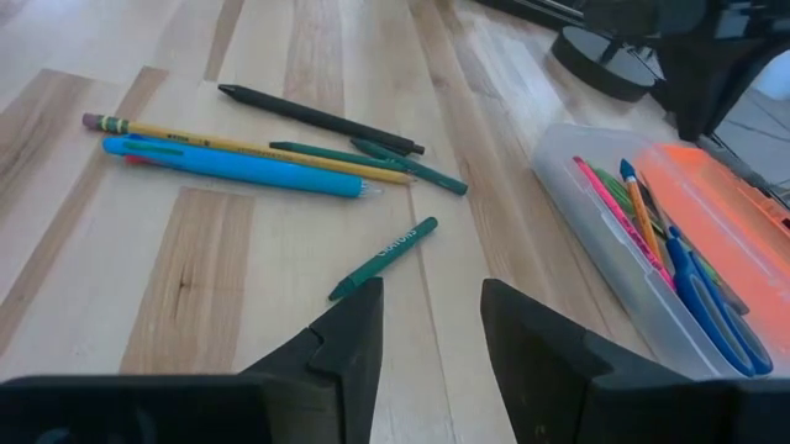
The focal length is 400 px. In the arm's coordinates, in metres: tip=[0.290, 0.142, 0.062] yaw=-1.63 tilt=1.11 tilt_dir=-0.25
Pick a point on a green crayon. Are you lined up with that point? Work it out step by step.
Green crayon: at (399, 247)
Spot straight below the gripper: (350, 394)
Offset right in the picture ≈ 0.021 m
Offset up in the picture ≈ 0.081 m
Picture right, in the arm's axes = (cos(yaw), sin(yaw)) = (cos(-1.63), sin(-1.63)) = (-0.059, -0.998)
Picture up, in the arm's axes = (-sin(yaw), cos(yaw)) = (0.998, -0.059)
Move = offset right × picture right + offset up × picture up = 0.021 × (-0.059, -0.998) + 0.081 × (0.998, -0.059) = (0.080, -0.026) m
Goal = tip + move = (0.290, 0.142) + (0.080, -0.026) = (0.370, 0.116) m
Distance to move = √(0.080² + (-0.026)²) = 0.084 m
Lined up (within 0.02 m)? 0.084 ≥ 0.02, so no
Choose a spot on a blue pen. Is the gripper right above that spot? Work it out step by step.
Blue pen: at (212, 162)
Spot straight below the gripper: (350, 394)
Offset right in the picture ≈ -0.087 m
Offset up in the picture ≈ 0.108 m
Picture right, in the arm's axes = (cos(yaw), sin(yaw)) = (cos(-1.63), sin(-1.63)) = (-0.059, -0.998)
Picture up, in the arm's axes = (-sin(yaw), cos(yaw)) = (0.998, -0.059)
Move = offset right × picture right + offset up × picture up = -0.087 × (-0.059, -0.998) + 0.108 × (0.998, -0.059) = (0.113, 0.080) m
Goal = tip + move = (0.290, 0.142) + (0.113, 0.080) = (0.403, 0.222) m
Distance to move = √(0.113² + 0.080²) = 0.138 m
Lined up (within 0.02 m)? 0.138 ≥ 0.02, so no
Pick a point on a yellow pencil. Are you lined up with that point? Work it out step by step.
Yellow pencil: at (116, 125)
Spot straight below the gripper: (350, 394)
Offset right in the picture ≈ -0.139 m
Offset up in the picture ≈ 0.122 m
Picture right, in the arm's axes = (cos(yaw), sin(yaw)) = (cos(-1.63), sin(-1.63)) = (-0.059, -0.998)
Picture up, in the arm's axes = (-sin(yaw), cos(yaw)) = (0.998, -0.059)
Move = offset right × picture right + offset up × picture up = -0.139 × (-0.059, -0.998) + 0.122 × (0.998, -0.059) = (0.130, 0.132) m
Goal = tip + move = (0.290, 0.142) + (0.130, 0.132) = (0.420, 0.274) m
Distance to move = √(0.130² + 0.132²) = 0.185 m
Lined up (within 0.02 m)? 0.185 ≥ 0.02, so no
